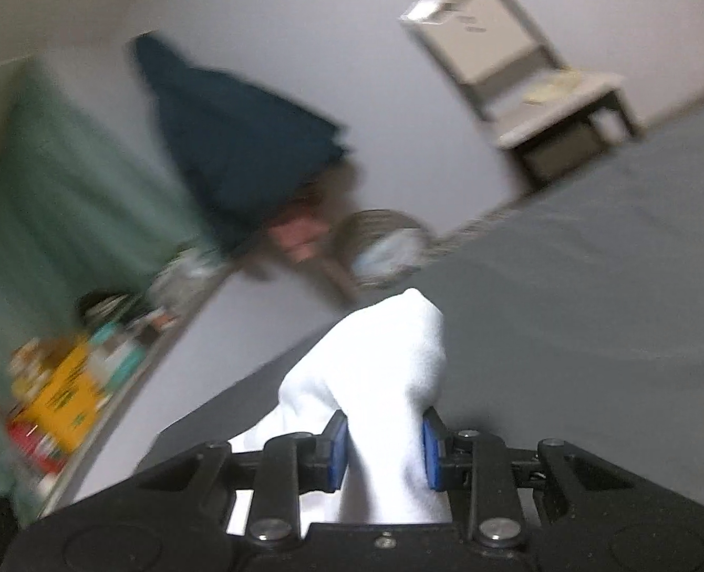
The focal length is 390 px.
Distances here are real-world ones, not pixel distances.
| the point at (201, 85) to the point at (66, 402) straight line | 3.7 feet |
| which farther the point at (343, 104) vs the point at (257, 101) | the point at (343, 104) |
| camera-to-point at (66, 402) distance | 3.2 feet |
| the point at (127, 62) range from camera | 4.2 feet |
